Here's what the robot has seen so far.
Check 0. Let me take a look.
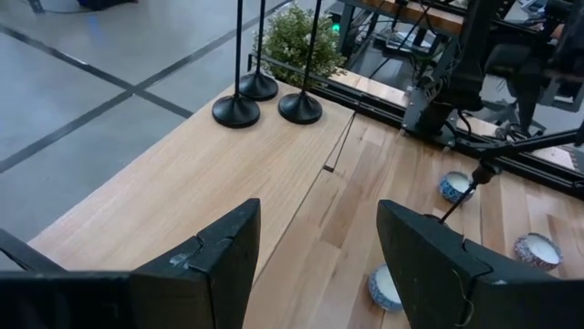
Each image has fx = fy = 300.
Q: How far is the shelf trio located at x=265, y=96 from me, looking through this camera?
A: 47.1 cm
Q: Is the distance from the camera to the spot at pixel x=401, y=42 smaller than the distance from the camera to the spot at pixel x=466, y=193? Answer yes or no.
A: no
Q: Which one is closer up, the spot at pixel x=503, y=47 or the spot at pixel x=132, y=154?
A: the spot at pixel x=503, y=47
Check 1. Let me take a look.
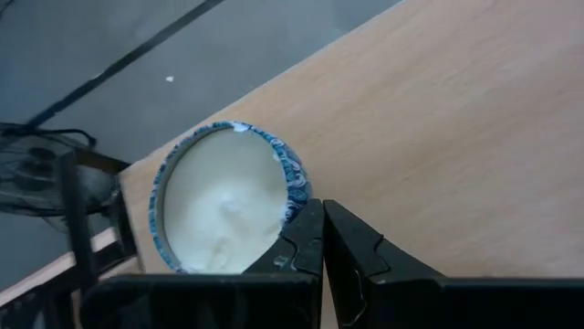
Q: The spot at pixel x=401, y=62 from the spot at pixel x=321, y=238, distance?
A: 9.9 cm
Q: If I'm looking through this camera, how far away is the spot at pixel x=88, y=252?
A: 11.8 cm
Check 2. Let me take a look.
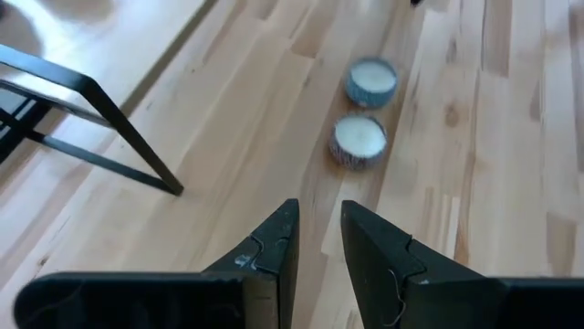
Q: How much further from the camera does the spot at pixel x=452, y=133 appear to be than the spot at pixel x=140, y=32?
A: 15.0 cm
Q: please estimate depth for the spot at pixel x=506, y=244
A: 31.2 cm
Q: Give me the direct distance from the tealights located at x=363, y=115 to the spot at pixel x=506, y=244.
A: 20.7 cm
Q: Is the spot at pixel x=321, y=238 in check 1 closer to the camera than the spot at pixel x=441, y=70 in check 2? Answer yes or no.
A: yes
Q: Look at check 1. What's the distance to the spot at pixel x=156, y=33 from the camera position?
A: 158.8 cm
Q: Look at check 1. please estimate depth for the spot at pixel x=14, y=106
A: 176.5 cm
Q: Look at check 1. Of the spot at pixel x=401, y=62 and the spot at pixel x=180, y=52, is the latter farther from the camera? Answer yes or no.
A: yes
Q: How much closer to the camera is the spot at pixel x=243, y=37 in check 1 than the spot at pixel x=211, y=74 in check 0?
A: 89.3 cm
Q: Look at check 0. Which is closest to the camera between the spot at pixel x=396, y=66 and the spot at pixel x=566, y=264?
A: the spot at pixel x=566, y=264
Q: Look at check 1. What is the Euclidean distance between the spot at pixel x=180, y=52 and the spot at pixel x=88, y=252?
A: 160.2 cm
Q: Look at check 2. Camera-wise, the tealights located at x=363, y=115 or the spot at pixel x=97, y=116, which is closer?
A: the spot at pixel x=97, y=116
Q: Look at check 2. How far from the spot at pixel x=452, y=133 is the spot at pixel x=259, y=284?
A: 39.0 cm
